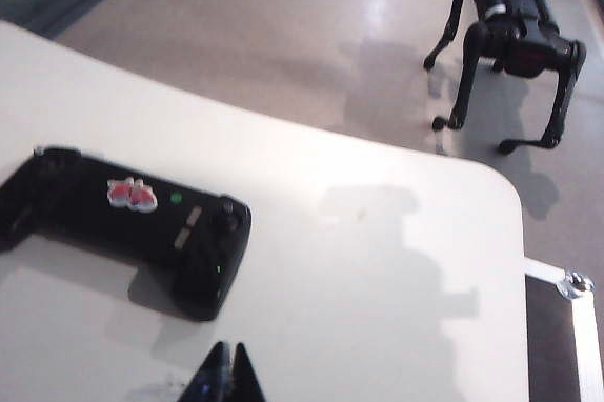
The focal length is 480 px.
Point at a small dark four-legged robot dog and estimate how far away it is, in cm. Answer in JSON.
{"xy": [516, 33], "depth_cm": 133.5}
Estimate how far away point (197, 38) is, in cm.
193.2
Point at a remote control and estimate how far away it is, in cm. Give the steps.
Location: (64, 192)
Edges: (0, 187), (238, 266)
Span in the image = √((238 − 0)² + (266 − 187)²) = 251 px
True span ≈ 21.0 cm
Distance = focal length × true span ÷ span in the image = 480 × 21.0 ÷ 251 = 40.2 cm
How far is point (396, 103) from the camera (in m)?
1.775
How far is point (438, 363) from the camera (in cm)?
38.5
